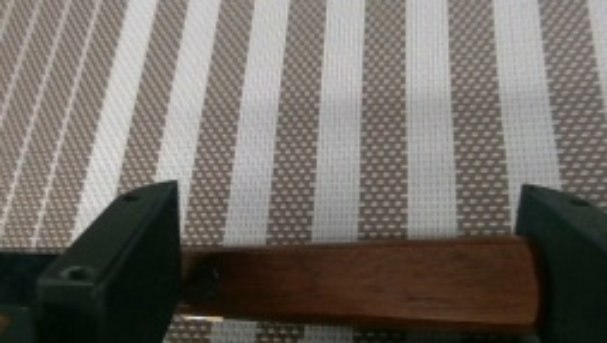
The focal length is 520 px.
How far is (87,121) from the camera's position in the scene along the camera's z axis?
0.512 ft

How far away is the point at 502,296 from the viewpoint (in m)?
0.080

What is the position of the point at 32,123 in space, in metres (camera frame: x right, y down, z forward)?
(-0.085, -0.015, 0.161)

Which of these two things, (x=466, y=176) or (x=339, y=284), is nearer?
(x=339, y=284)

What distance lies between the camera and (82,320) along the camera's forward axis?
0.211 ft

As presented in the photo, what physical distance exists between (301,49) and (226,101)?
0.085 feet

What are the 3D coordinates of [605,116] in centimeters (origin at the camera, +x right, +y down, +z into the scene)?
(7.0, -1.3, 12.1)

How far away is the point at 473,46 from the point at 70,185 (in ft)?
0.385

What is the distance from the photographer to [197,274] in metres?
0.097

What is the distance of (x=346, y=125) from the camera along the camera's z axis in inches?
5.32

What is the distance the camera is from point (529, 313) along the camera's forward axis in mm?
79

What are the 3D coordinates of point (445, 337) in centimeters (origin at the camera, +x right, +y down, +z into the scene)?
(3.0, 3.5, 11.1)

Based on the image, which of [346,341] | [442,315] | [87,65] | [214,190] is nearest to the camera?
[442,315]

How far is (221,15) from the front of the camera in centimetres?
16.0

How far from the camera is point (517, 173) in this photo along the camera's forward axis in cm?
12.0

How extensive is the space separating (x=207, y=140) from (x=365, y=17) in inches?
2.20

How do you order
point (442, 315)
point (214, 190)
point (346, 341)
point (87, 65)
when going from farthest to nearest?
point (87, 65) > point (214, 190) > point (346, 341) > point (442, 315)

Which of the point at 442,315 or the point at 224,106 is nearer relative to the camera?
the point at 442,315

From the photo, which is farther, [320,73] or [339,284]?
[320,73]

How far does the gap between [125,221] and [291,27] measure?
9.0 centimetres

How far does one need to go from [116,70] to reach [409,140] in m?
0.093

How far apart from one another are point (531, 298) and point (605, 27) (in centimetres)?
8.4

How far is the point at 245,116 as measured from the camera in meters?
0.144
